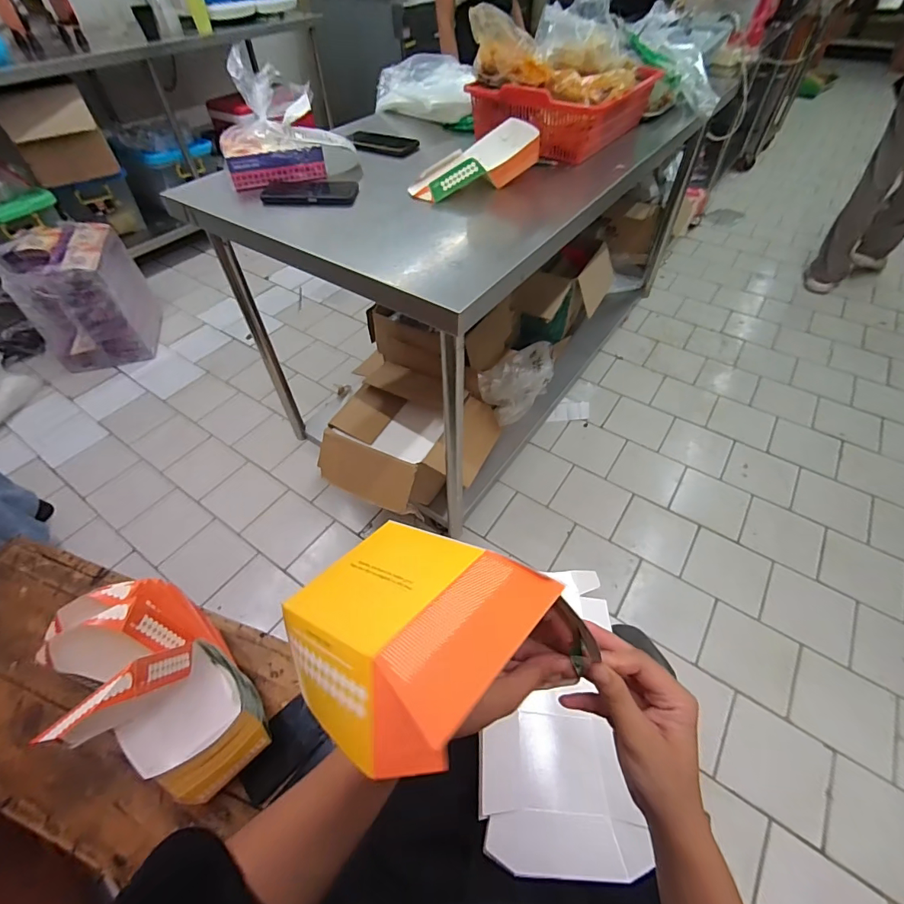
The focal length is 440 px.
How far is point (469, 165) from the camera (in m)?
0.795
